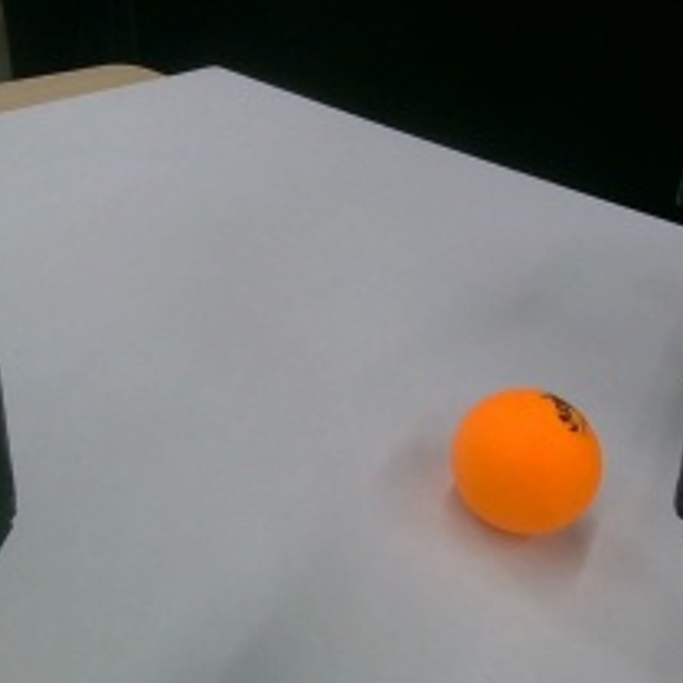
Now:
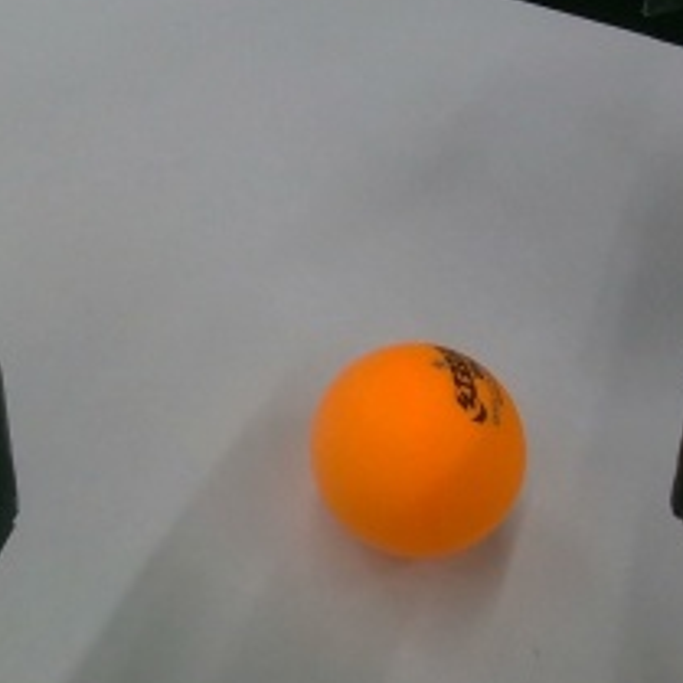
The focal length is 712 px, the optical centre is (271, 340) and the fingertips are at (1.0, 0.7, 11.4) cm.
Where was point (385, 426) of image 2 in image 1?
[509, 430]
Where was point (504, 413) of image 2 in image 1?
[589, 432]
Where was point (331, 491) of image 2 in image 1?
[465, 481]
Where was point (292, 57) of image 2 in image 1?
[405, 219]
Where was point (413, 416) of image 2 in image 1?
[529, 425]
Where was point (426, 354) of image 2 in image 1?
[535, 392]
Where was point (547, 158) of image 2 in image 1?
[607, 304]
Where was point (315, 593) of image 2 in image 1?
[447, 559]
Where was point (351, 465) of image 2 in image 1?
[484, 457]
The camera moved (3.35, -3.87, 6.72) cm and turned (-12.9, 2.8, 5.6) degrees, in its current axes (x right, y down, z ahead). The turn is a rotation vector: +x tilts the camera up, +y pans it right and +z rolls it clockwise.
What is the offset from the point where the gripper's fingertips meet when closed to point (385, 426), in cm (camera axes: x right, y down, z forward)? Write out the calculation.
In image 1: (509, 430)
Lens distortion: small
Corrected for the turn = (509, 430) rotated by (12.9, -2.8, -5.6) degrees = (471, 247)
Parallax in y = 247 - 426 = -179 px
Pixels from centre = 247 - 340 = -93 px
Depth = (focal length × move down - pixels from centre × move ahead) / parallax = (712 × (-3.87) - (-93) × 6.72) / (-179) = (-2755.44 - (-624.96)) / (-179) = -2130.48 / (-179) = 11.9 cm
Right of the camera = (x - centre x) × depth / focal length = (385 - 271) × 11.9 / 712 = 1.9 cm
Down from the camera = (y - centre y) × depth / focal length = (426 - 340) × 11.9 / 712 = 1.4 cm
Offset = (right, down, depth) - fingertips = (1.9, 1.4, 11.9) - (1.0, 0.7, 11.4) = (0.9, 0.7, 0.5) cm
Between the fingers? yes
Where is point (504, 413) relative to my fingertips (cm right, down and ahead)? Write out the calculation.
In image 1: (589, 432)
Lens distortion: small
Corrected for the turn = (589, 432) rotated by (12.9, -2.8, -5.6) degrees = (548, 242)
Parallax in y = 242 - 413 = -171 px
Pixels from centre = 242 - 340 = -98 px
Depth = (focal length × move down - pixels from centre × move ahead) / parallax = (712 × (-3.87) - (-98) × 6.72) / (-171) = (-2755.44 - (-658.56)) / (-171) = -2096.88 / (-171) = 12.3 cm
Right of the camera = (x - centre x) × depth / focal length = (504 - 271) × 12.3 / 712 = 4.0 cm
Down from the camera = (y - centre y) × depth / focal length = (413 - 340) × 12.3 / 712 = 1.3 cm
Offset = (right, down, depth) - fingertips = (4.0, 1.3, 12.3) - (1.0, 0.7, 11.4) = (3.0, 0.6, 0.9) cm
Between the fingers? maybe
